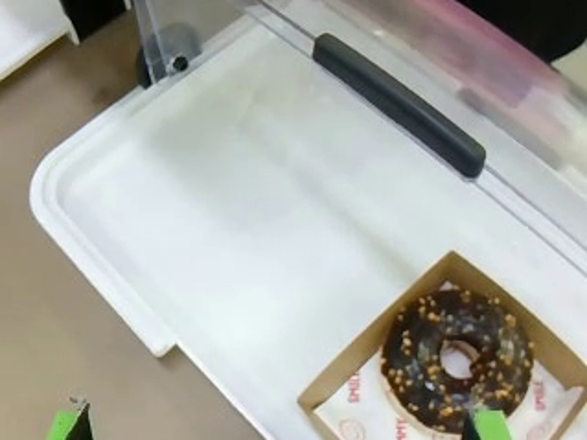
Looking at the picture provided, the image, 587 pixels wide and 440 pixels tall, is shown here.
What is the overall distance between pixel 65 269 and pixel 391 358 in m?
0.238

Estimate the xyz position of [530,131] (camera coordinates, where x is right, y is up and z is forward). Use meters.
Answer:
(0.109, 0.041, 0.291)

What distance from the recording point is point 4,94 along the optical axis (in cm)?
54.0

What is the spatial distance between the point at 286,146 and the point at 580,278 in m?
0.237

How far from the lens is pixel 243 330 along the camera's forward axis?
0.432m

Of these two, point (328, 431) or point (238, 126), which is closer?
point (328, 431)

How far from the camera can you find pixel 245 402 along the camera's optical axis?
15.86 inches

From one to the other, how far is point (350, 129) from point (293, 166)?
5.5cm

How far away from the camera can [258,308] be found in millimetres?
439

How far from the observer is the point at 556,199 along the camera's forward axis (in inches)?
10.58

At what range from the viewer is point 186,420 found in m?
0.409

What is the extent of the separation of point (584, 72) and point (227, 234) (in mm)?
1520

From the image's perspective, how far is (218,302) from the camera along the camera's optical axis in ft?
1.448

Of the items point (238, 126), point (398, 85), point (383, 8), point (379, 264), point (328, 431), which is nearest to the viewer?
point (398, 85)

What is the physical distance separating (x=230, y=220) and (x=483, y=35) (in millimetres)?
222

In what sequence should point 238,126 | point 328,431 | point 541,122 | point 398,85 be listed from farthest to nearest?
point 238,126
point 328,431
point 541,122
point 398,85

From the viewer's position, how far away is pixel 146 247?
46.1 cm

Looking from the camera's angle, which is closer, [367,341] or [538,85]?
[538,85]

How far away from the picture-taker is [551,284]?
0.444 meters

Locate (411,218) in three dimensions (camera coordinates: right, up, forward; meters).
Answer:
(0.084, 0.002, 0.470)

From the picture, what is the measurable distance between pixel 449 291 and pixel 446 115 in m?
0.159

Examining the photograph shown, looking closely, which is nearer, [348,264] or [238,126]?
[348,264]

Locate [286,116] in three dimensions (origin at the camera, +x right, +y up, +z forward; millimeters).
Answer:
(-5, 80, 513)
